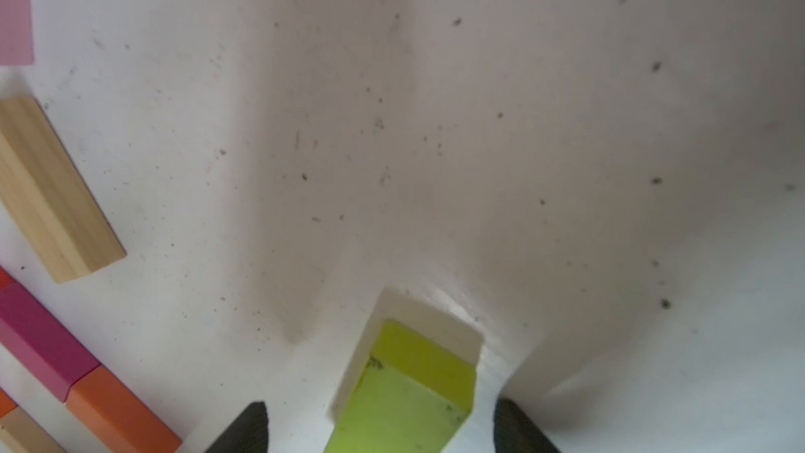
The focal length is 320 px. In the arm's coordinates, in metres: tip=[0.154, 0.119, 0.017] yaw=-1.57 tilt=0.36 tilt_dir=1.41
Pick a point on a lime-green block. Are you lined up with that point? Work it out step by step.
Lime-green block: pixel (397, 421)
Spot straight below the gripper: (379, 419)
Error right in the picture ~ 0.005 m
Error up in the picture ~ 0.002 m
Picture right, in the arm's axes = (cos(yaw), sin(yaw)) = (cos(-1.57), sin(-1.57)) = (0.001, -1.000)
Picture up, in the arm's axes = (-sin(yaw), cos(yaw)) = (1.000, 0.001)
Move = error right * picture right + error up * picture up = 0.005 * (0.001, -1.000) + 0.002 * (1.000, 0.001) = (0.002, -0.005) m
Goal = tip + move = (0.154, 0.119) + (0.002, -0.005) = (0.156, 0.114) m
Distance to move = sqrt(0.002**2 + (-0.005)**2) = 0.005 m
Lined up (within 0.02 m)? 0.005 < 0.02, so yes
